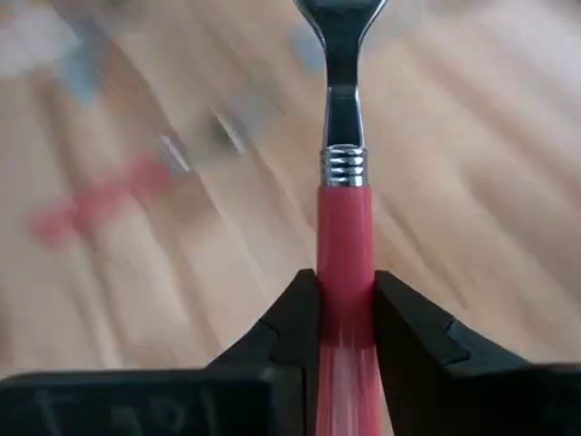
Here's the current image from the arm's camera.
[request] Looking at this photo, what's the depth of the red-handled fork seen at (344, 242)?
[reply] 9.2 cm
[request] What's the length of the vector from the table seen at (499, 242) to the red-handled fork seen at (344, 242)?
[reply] 16.4 cm
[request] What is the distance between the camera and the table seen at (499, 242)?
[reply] 21.6 cm
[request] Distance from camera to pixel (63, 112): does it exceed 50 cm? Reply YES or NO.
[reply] NO
